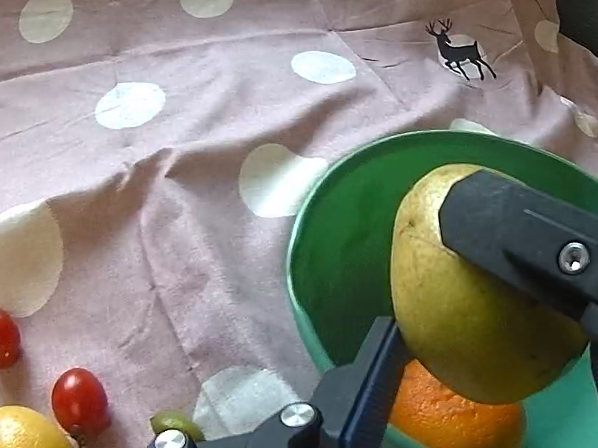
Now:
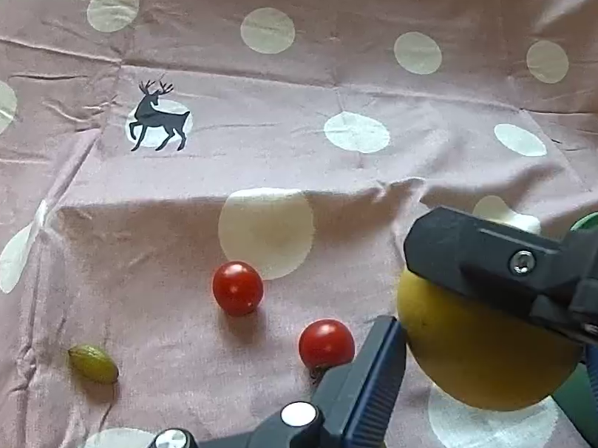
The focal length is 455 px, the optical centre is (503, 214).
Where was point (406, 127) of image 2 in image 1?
[186, 83]
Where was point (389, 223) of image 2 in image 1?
[137, 213]
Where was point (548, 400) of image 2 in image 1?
hidden
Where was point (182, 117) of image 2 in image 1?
out of view
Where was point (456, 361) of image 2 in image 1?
moved
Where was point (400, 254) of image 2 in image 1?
[144, 251]
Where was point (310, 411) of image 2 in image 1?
on the gripper
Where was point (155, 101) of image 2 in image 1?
out of view
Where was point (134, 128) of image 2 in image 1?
out of view
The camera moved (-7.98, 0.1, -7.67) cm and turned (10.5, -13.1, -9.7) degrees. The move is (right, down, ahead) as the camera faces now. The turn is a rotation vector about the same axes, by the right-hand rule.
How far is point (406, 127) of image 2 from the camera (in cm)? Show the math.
In image 1: (186, 83)
Lens distortion: too large to triangulate
Depth ≈ 46.8 cm
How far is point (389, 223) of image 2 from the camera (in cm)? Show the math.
In image 1: (137, 213)
Lens distortion: too large to triangulate
Depth ≈ 32.0 cm
